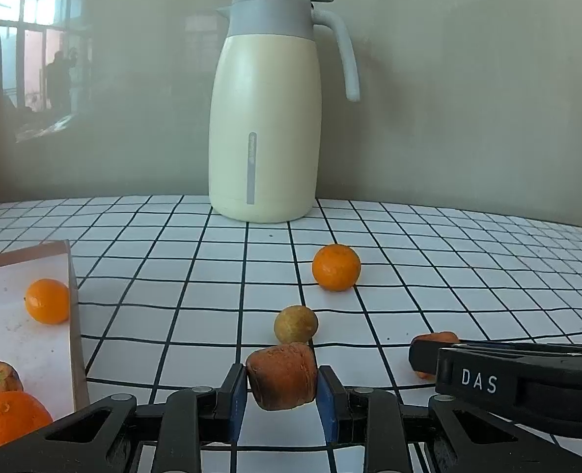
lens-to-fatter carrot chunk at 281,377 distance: 13.2 cm
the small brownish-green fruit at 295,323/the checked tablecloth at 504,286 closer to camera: the small brownish-green fruit
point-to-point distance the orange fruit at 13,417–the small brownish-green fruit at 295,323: 16.5 cm
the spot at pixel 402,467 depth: 5.9 cm
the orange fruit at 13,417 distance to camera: 11.0 cm
